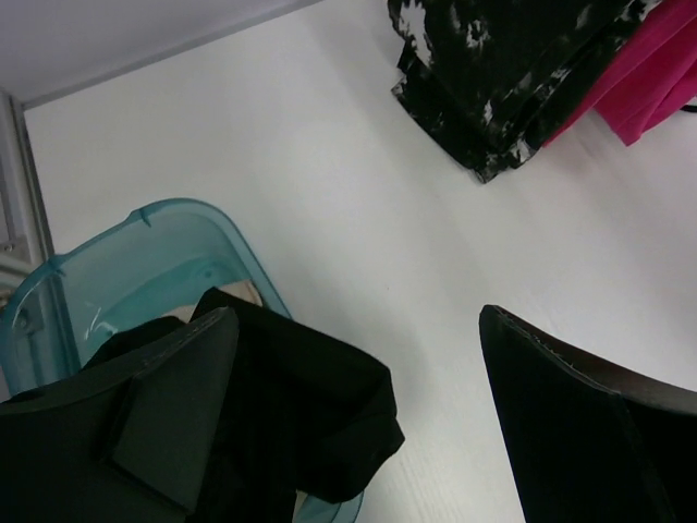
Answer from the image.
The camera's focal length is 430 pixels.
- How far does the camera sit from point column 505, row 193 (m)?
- 0.509m
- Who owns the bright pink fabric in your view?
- Can't tell from the photo.
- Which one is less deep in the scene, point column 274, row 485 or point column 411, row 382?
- point column 274, row 485
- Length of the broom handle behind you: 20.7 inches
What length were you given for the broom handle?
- 20.7 inches
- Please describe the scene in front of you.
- Your two dark gripper fingers reach over a white surface. At the left is a translucent teal plastic bin with black fabric hanging over its edge, and at the top right lie a black-and-white patterned cloth and a bright pink one.
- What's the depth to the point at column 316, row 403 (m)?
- 0.351m
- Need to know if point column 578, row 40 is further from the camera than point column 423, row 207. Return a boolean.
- false
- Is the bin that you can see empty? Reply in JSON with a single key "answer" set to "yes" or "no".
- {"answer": "no"}
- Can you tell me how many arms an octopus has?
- An octopus has eight arms.
